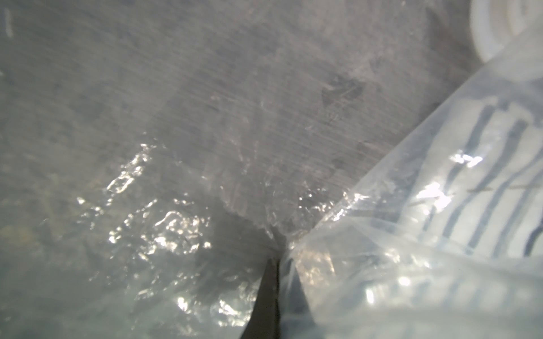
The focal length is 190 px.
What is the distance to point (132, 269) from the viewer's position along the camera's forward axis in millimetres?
89

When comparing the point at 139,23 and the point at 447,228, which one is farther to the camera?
the point at 447,228

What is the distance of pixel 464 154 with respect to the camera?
0.091 m

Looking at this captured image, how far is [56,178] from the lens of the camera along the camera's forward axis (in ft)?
0.259

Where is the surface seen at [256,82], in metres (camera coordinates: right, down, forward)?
(-0.007, -0.034, 0.083)

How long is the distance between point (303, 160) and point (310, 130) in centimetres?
1.3

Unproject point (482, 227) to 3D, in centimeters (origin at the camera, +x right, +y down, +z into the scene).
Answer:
(11.4, 3.1, 10.3)

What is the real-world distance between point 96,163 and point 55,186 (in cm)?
1.9

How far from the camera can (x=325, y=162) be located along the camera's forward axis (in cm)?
9.2

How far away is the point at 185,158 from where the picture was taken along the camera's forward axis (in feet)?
0.276

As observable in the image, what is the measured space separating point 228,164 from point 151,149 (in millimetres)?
33

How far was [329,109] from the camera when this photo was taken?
0.088 metres

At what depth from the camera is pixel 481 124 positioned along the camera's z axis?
89mm

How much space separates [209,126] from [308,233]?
65 mm

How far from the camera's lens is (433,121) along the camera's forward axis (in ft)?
0.290

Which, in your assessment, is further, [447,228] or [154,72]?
[447,228]

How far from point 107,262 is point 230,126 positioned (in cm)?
8.1

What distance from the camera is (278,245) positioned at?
0.091 metres

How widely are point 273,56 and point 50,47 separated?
0.283 ft

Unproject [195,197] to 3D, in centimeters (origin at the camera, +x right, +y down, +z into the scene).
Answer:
(-3.5, 1.3, 8.8)
